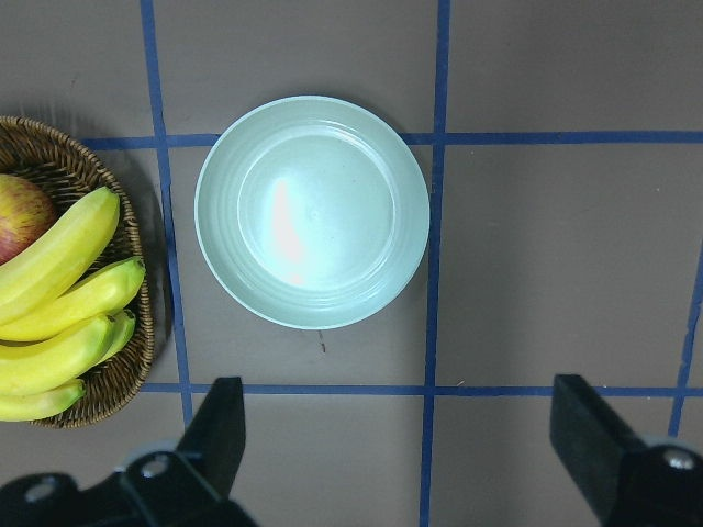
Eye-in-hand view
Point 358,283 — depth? That's 46.0 cm.
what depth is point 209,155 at Estimated at 41.9 cm.
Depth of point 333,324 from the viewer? I'd estimate 45.4 cm.
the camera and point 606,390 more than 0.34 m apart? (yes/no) Yes
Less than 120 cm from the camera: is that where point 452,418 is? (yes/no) Yes
